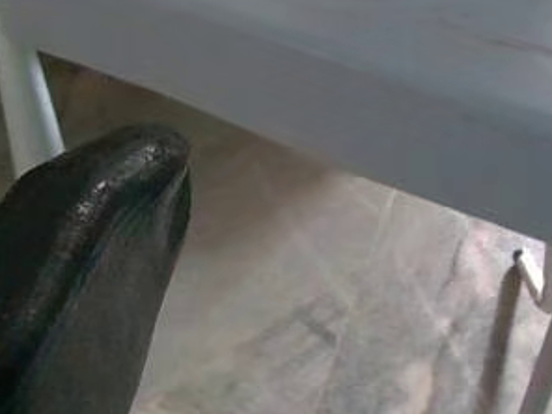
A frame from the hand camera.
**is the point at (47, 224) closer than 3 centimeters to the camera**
no

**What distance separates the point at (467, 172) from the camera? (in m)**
0.201 meters

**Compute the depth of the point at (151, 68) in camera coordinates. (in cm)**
25.6 centimeters

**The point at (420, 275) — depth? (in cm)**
115.3 centimeters

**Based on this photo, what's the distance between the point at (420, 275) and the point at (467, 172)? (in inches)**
38.3 inches

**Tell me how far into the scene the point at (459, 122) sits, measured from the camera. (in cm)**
19.6 centimeters

